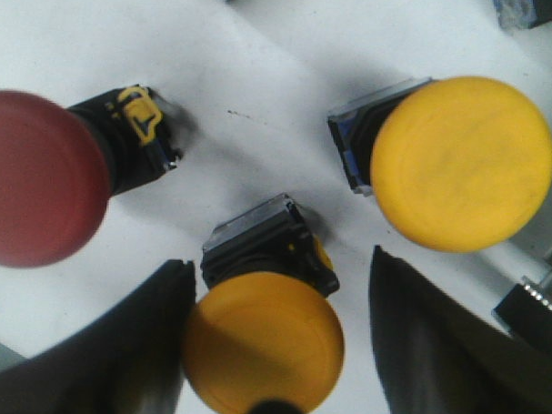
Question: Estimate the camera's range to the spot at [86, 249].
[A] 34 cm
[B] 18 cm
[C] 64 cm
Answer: [B]

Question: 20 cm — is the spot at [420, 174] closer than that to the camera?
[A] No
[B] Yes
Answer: [B]

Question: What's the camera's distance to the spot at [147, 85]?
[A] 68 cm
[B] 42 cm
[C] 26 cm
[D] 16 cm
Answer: [D]

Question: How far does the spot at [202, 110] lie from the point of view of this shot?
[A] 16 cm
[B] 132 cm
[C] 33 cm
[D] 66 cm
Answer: [A]

